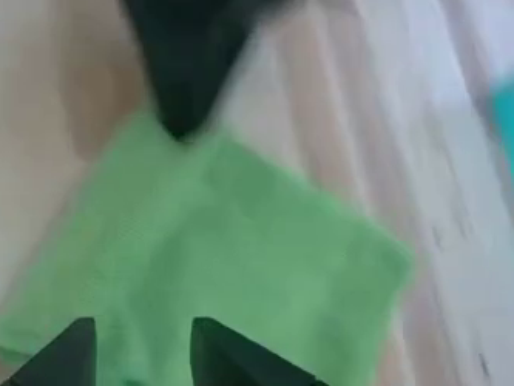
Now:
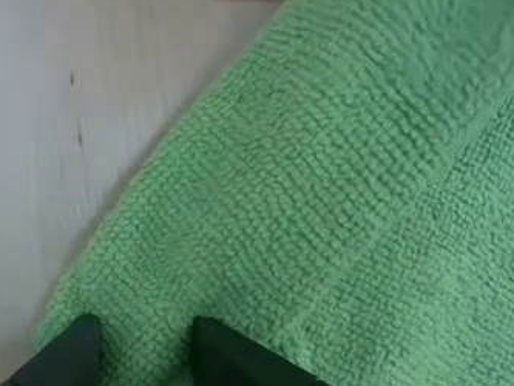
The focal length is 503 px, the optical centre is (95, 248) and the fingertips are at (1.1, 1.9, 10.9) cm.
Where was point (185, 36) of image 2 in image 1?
[52, 182]
